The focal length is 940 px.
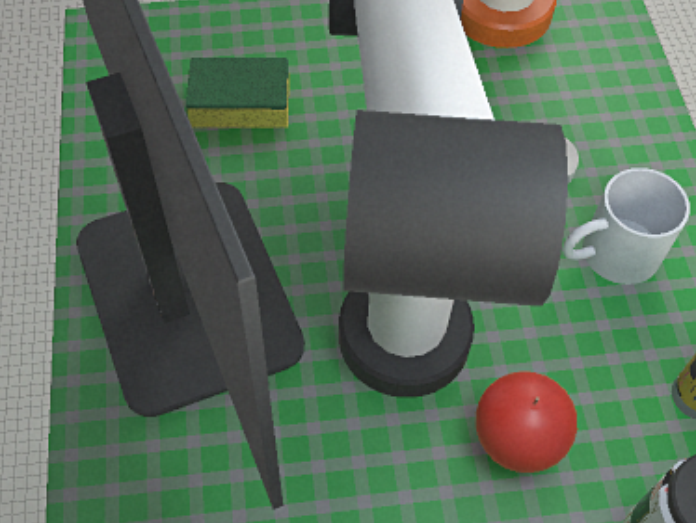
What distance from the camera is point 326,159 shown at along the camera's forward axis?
3.213 ft

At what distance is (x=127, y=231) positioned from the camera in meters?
0.915

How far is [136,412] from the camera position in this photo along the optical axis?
2.694 feet

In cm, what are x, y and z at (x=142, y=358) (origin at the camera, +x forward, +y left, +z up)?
(84.4, 18.6, -8.8)

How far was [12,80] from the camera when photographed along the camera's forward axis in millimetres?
1974

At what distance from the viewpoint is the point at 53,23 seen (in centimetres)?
206.3

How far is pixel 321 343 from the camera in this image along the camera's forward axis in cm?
86.8

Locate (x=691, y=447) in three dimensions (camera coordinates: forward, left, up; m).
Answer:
(0.823, -0.300, -0.163)

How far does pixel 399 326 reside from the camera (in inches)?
30.70

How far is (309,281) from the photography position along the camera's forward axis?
0.902 meters

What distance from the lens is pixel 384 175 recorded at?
0.436 m

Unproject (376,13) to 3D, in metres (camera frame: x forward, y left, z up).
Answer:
(0.622, -0.019, 0.164)
